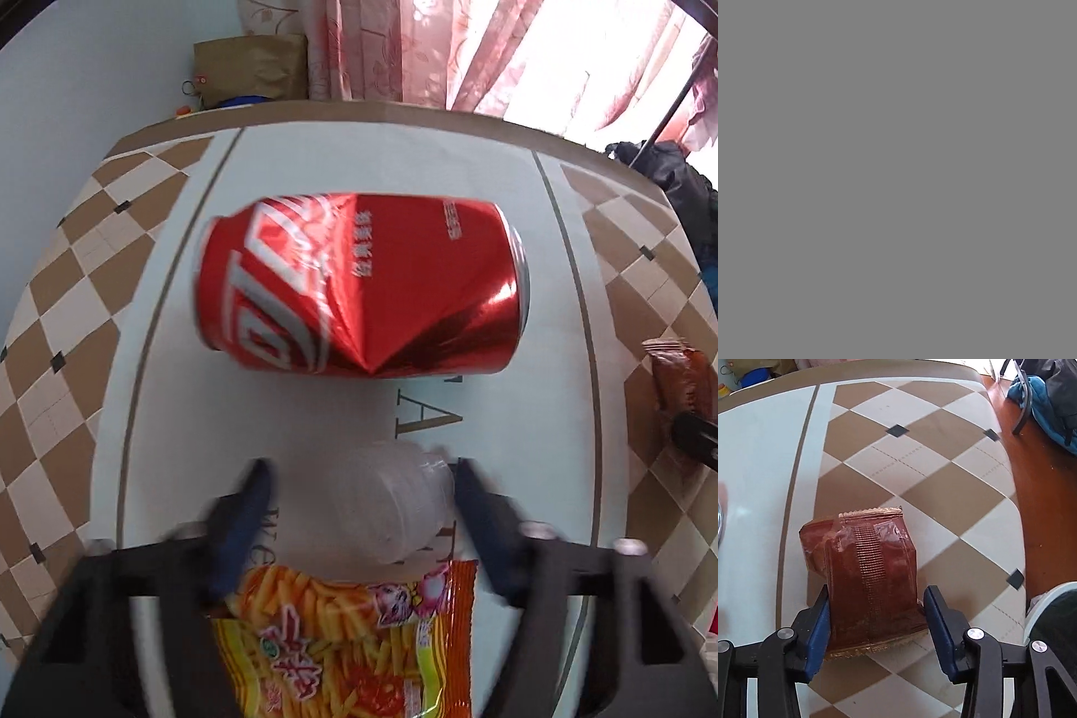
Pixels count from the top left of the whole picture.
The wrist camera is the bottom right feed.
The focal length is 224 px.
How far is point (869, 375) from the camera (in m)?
0.193
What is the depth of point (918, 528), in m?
0.147
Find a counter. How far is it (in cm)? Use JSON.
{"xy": [918, 461], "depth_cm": 15.9}
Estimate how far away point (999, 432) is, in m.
0.164
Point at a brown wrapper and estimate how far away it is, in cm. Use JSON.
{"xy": [869, 577], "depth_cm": 10.8}
